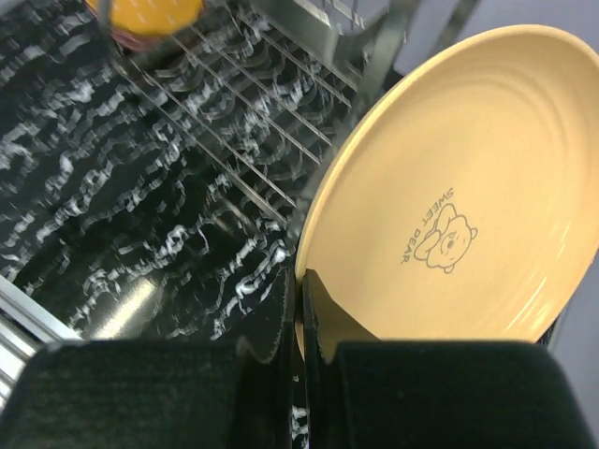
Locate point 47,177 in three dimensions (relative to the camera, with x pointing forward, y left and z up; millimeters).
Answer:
(568, 401, 80)

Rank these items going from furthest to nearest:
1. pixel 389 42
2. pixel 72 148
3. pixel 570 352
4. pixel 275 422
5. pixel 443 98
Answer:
pixel 72 148 > pixel 570 352 > pixel 389 42 > pixel 443 98 > pixel 275 422

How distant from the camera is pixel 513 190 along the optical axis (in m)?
0.202

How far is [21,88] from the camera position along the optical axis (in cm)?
61.7

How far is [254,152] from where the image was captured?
0.625 meters

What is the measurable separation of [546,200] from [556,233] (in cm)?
2.3

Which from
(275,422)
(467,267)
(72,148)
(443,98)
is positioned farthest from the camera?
(72,148)

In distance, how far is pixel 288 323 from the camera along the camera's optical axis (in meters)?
0.089

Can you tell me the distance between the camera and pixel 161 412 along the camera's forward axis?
0.097 feet

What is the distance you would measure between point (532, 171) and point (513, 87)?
57mm

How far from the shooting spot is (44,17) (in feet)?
2.210

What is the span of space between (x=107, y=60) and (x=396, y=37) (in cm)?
59.7

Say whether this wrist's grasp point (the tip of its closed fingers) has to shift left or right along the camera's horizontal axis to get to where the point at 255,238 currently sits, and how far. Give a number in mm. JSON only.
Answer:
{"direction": "left", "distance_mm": 73}

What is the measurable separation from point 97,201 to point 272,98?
34.4cm

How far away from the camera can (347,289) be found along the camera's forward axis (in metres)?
0.169

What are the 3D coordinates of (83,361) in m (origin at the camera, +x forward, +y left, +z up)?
(0.032, 0.020, -0.012)

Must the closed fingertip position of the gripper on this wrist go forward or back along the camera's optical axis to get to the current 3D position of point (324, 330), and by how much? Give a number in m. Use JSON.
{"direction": "back", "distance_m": 0.067}

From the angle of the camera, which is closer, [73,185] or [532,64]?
[532,64]

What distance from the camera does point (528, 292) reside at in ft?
0.740

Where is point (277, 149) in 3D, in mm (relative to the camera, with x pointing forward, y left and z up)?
(632, 44, 137)

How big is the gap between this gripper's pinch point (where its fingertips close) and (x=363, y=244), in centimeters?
3.6

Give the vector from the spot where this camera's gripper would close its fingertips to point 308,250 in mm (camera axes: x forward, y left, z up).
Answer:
(-15, -4, 11)

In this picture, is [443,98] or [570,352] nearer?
[443,98]

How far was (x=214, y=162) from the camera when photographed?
610mm

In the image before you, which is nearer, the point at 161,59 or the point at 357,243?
the point at 357,243

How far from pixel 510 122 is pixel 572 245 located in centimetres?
9.6
